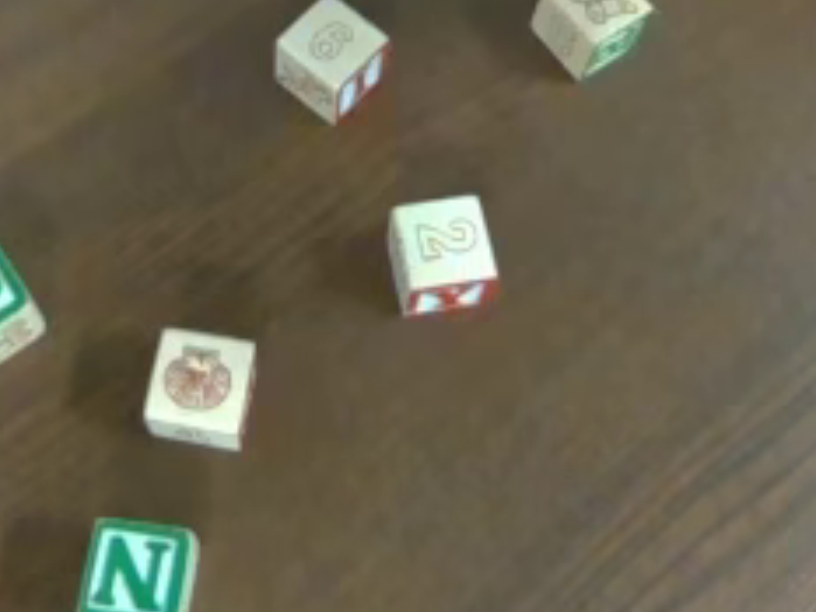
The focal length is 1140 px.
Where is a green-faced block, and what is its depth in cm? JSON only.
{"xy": [141, 564], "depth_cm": 33.7}
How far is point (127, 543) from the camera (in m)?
0.339
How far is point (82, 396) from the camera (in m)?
0.388
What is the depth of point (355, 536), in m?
0.371
